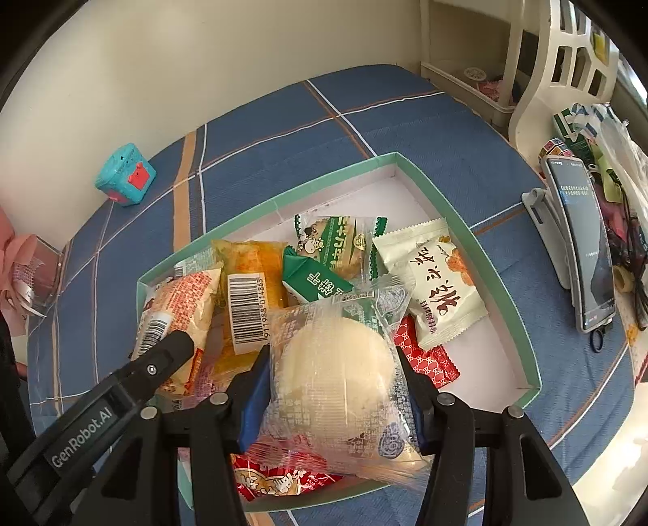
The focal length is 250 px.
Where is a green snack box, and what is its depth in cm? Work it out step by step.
Location: (309, 280)
Endpoints: (297, 298), (322, 263)
Size in the image = sqrt((322 - 297)^2 + (298 - 263)^2) = 43 px
Real size: about 2.6 cm
Distance = focal length * real size / size in the image = 250 * 2.6 / 43 = 15.1 cm
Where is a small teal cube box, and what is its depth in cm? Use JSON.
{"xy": [126, 174], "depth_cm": 25.6}
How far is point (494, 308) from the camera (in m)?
0.154
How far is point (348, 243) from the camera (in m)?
0.177
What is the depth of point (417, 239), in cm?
17.5
